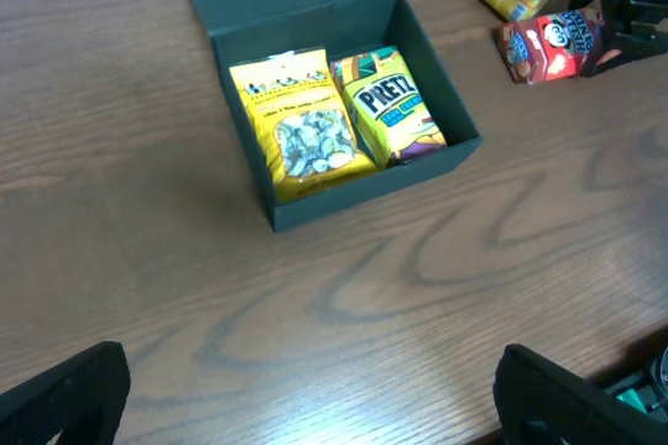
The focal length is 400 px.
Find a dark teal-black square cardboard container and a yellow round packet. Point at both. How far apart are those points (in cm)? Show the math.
Dark teal-black square cardboard container: pixel (260, 29), depth ≈ 38.5 cm
Yellow round packet: pixel (296, 110), depth ≈ 40.4 cm
Difference in the image plane ≈ 8.1 cm
Depth difference = 40.4 - 38.5 = 1.9 cm
Total distance = √(difference in the image plane² + depth difference²) = √(8.1² + 1.9²) = 8.3 cm
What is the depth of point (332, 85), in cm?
42.2
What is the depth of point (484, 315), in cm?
39.5
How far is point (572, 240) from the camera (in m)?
0.42
